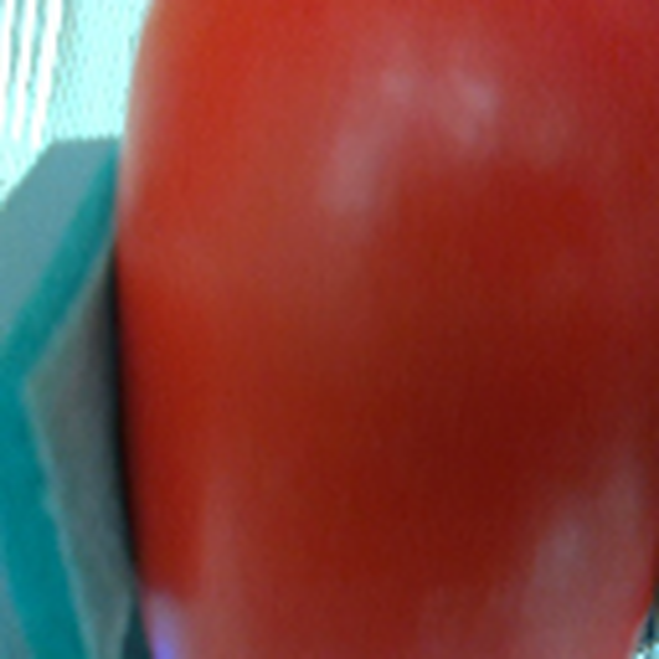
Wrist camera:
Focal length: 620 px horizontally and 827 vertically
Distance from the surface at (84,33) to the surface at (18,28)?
15mm
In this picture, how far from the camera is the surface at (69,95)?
155mm
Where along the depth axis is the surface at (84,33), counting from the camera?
149mm
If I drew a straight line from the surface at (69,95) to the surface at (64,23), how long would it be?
13mm
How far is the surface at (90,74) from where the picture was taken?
153mm
